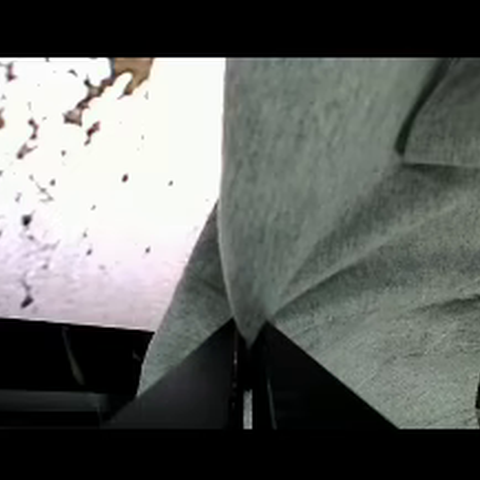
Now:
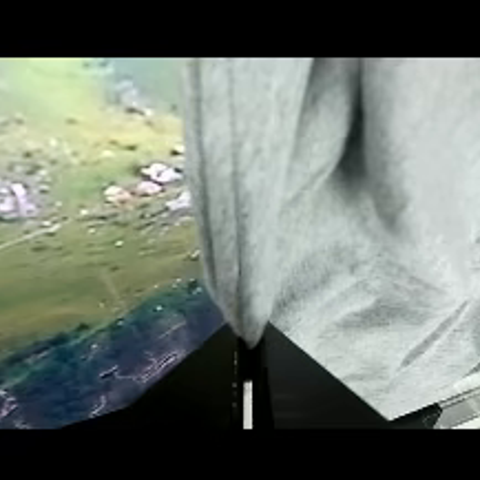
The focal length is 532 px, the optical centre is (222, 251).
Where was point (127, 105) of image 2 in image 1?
out of view
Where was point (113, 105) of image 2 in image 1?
out of view
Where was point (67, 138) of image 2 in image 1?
out of view
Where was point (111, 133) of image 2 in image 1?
out of view
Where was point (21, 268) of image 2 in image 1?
out of view
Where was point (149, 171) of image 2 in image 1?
out of view
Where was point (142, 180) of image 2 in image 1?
out of view
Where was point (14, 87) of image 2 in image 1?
out of view
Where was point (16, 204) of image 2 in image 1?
out of view
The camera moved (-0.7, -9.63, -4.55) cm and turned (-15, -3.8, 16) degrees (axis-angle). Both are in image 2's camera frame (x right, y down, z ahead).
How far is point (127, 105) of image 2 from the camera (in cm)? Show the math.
In image 1: out of view, so can't triangulate
Depth by eye: about 15.2 cm
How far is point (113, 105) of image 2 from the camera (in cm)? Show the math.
In image 1: out of view, so can't triangulate
Depth by eye: about 15.1 cm
